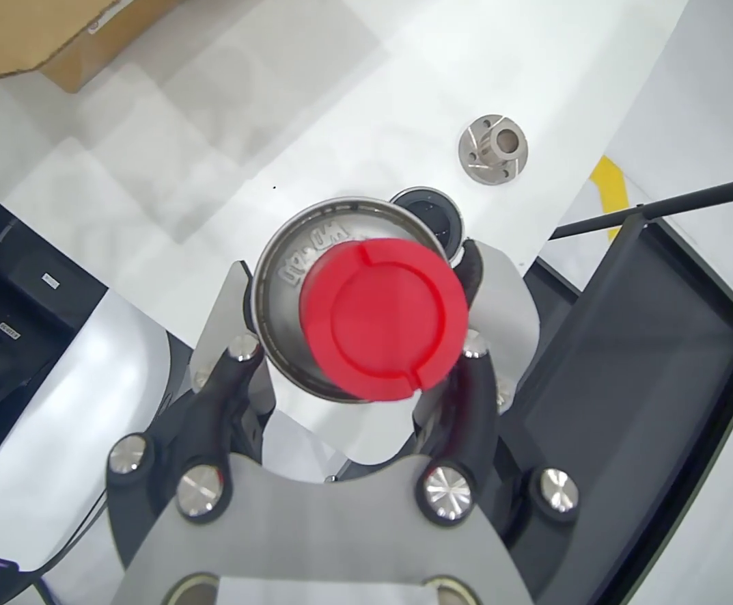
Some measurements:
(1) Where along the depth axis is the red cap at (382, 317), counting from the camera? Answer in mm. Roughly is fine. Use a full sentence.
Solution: Along the camera's viewing axis, the red cap at (382, 317) is 73 millimeters out.
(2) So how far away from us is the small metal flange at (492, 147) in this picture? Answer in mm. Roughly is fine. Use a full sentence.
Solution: The distance between the lens and the small metal flange at (492, 147) is 242 millimeters.
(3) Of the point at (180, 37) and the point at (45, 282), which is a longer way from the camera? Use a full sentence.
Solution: Comparing the point at (45, 282) and the point at (180, 37), the more distant object is the point at (45, 282).
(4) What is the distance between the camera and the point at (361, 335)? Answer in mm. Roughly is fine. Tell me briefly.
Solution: The point at (361, 335) is at a depth of 73 millimeters.
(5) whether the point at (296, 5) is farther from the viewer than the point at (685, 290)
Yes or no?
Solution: No.
